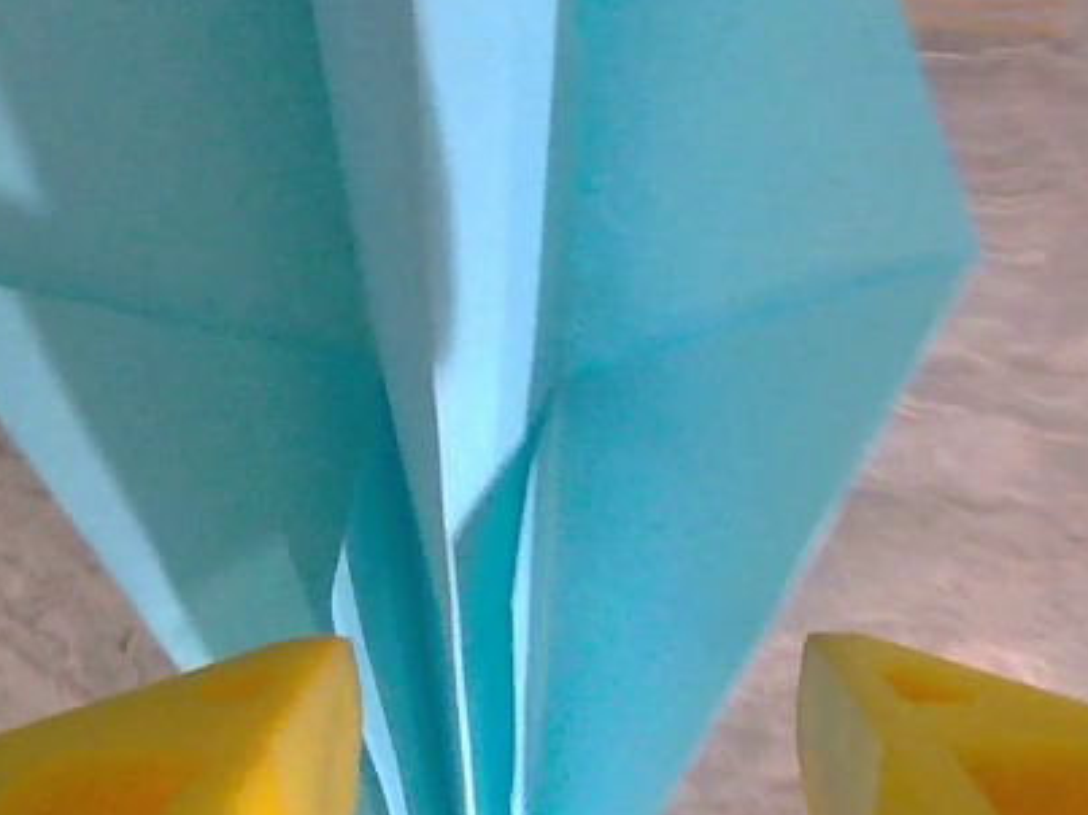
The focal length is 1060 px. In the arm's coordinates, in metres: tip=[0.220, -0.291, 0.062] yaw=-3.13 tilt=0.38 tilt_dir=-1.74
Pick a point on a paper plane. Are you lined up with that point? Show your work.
Paper plane: at (441, 190)
Going straight down, the gripper lands at: (559, 595)
Gap right in the picture: about -0.011 m
Gap up in the picture: about 0.044 m
Picture right, in the arm's axes = (cos(yaw), sin(yaw)) = (cos(-3.13), sin(-3.13)) = (-1.000, -0.012)
Picture up, in the arm's axes = (-sin(yaw), cos(yaw)) = (0.012, -1.000)
Move = gap right * picture right + gap up * picture up = -0.011 * (-1.000, -0.012) + 0.044 * (0.012, -1.000) = (0.012, -0.044) m
Goal = tip + move = (0.220, -0.291) + (0.012, -0.044) = (0.232, -0.335) m
Distance to move = sqrt(0.012^2 + (-0.044)^2) = 0.046 m
Lined up (within 0.02 m)? 0.046 >= 0.02, so no
